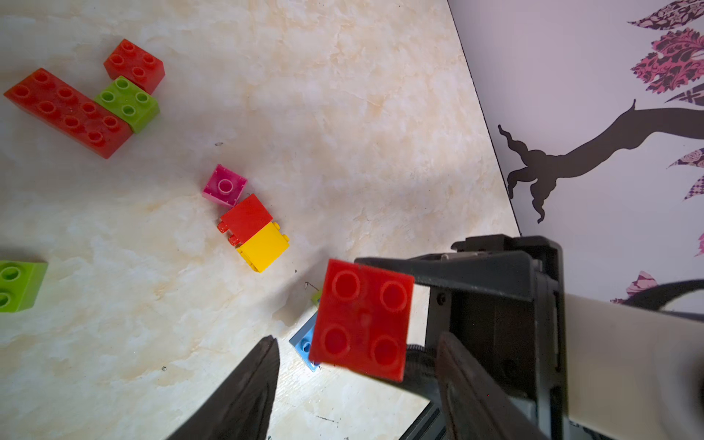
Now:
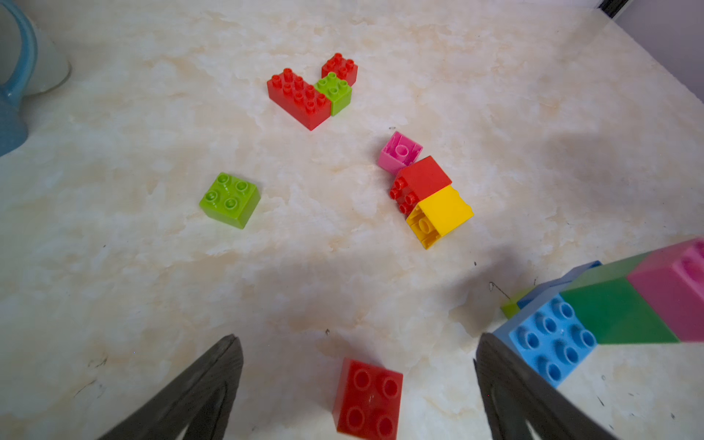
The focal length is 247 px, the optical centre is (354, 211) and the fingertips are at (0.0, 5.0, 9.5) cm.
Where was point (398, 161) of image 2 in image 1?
[221, 200]
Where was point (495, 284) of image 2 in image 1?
[309, 283]
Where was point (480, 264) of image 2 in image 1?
[299, 270]
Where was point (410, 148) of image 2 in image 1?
[234, 182]
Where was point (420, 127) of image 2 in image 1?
[251, 140]
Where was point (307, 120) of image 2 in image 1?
[97, 149]
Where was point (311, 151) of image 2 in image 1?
[112, 189]
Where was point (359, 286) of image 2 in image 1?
[192, 321]
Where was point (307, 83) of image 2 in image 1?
[83, 96]
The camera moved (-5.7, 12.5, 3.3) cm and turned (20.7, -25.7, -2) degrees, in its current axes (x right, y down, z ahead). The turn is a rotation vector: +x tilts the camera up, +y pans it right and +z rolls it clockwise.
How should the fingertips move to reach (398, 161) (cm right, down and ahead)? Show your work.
Same point in image 1: (221, 200)
Lens distortion: small
With the camera's turn undone = (221, 200) rotated by (-20.7, 25.7, 2) degrees = (340, 287)
Disparity in y = 287 - 161 = 126 px
Pixels from centre = 287 - 211 = 76 px
Depth = (focal length · move down - pixels from centre · move ahead) / disparity = (247 · 12.5 - 76 · 3.3) / 126 = (3087.5 - 250.8) / 126 = 2836.7 / 126 = 22.5 cm
Right of the camera ≈ 4.0 cm
Down from the camera ≈ -4.3 cm
Offset = (right, down, depth) - fingertips = (4.0, -4.3, 22.5) - (0.0, 5.0, 9.5) = (4.0, -9.3, 13.0) cm
Between the fingers? no
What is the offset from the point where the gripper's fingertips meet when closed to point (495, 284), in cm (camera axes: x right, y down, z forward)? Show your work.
Same point in image 1: (309, 283)
Lens distortion: small
With the camera's turn undone = (309, 283) rotated by (-20.7, 25.7, 2) degrees = (421, 401)
Disparity in y = 401 - 284 = 117 px
Pixels from centre = 401 - 211 = 190 px
Depth = (focal length · move down - pixels from centre · move ahead) / disparity = (247 · 12.5 - 190 · 3.3) / 117 = (3087.5 - 627) / 117 = 2460.5 / 117 = 21.0 cm
Right of the camera ≈ 12.0 cm
Down from the camera ≈ 5.9 cm
Offset = (right, down, depth) - fingertips = (12.0, 5.9, 21.0) - (0.0, 5.0, 9.5) = (12.0, 0.9, 11.5) cm
Between the fingers? no
